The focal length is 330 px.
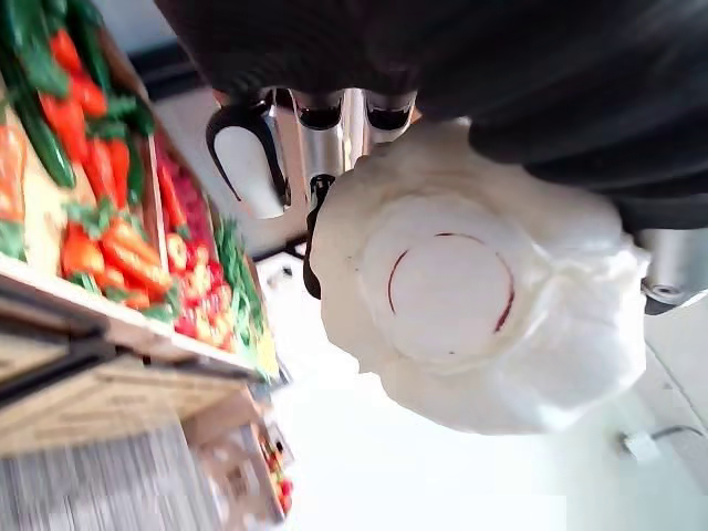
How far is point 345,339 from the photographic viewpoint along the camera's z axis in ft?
0.310

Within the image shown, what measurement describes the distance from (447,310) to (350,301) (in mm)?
27

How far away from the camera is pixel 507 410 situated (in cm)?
8.0

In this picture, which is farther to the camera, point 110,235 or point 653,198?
point 110,235

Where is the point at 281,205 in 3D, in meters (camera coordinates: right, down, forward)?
(-0.031, -0.027, 0.127)

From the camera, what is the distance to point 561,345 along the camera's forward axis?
0.077 m

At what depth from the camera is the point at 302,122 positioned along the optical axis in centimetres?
10.8

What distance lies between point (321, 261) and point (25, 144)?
57.7 cm

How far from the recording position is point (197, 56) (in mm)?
74

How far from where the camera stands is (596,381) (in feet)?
0.246

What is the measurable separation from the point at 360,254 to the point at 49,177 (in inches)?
24.17

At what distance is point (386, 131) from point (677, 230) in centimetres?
8.2

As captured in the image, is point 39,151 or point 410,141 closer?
point 410,141

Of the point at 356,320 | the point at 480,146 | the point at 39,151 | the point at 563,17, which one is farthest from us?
the point at 39,151

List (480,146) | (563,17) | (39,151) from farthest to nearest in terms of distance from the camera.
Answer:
1. (39,151)
2. (480,146)
3. (563,17)

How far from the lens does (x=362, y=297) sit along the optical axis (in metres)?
0.090

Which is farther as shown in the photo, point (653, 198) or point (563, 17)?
point (653, 198)

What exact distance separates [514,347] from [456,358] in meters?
0.014

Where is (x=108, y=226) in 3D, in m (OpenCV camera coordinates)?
(-0.397, -0.077, 0.524)

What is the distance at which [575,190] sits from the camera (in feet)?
0.229

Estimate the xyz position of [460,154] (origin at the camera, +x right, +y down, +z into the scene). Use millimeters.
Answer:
(23, -28, 78)

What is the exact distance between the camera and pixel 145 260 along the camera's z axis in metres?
0.572
